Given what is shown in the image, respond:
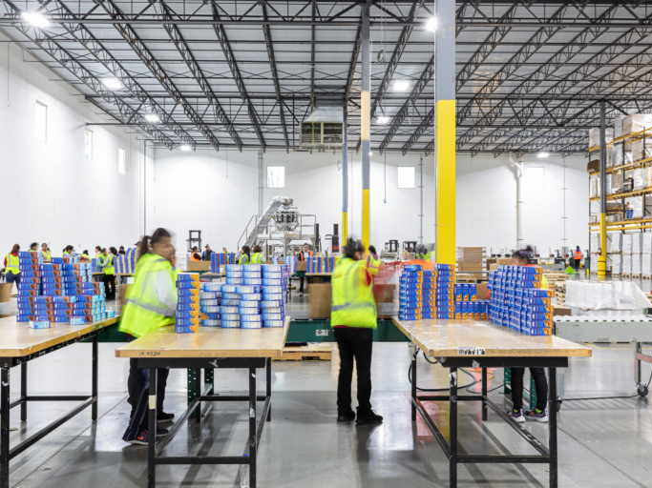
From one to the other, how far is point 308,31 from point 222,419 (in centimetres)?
1369

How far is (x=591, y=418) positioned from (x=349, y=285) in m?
3.19

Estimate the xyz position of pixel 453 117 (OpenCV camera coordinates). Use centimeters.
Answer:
(187, -185, 680)

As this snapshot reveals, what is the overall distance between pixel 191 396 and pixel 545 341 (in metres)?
3.68

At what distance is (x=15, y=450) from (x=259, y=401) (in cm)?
254

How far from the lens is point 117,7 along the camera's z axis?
554 inches

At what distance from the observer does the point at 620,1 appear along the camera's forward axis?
13795mm

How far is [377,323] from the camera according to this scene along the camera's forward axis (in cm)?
514

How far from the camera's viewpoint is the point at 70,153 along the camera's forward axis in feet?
64.5

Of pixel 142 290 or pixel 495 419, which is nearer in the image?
pixel 142 290

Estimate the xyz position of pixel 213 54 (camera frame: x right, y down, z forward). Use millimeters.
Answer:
(-4227, -7109, 17375)

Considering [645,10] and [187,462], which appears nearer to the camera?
[187,462]

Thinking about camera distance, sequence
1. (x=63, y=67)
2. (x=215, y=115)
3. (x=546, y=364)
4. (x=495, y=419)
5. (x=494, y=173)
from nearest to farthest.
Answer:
(x=546, y=364) → (x=495, y=419) → (x=63, y=67) → (x=215, y=115) → (x=494, y=173)

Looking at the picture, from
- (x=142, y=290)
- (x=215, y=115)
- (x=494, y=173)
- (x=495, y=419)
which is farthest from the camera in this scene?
(x=494, y=173)

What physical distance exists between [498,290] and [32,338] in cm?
425

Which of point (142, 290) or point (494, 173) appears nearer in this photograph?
point (142, 290)

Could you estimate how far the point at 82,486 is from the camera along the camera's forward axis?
3.64 meters

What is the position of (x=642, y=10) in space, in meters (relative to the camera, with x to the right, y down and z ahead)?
(9.84, -7.28, 14.53)

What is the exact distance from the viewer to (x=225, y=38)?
51.7ft

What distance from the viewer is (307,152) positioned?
100ft

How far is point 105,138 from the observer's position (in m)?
23.4

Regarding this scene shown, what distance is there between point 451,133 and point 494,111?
19.7 meters

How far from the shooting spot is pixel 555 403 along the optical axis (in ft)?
11.2
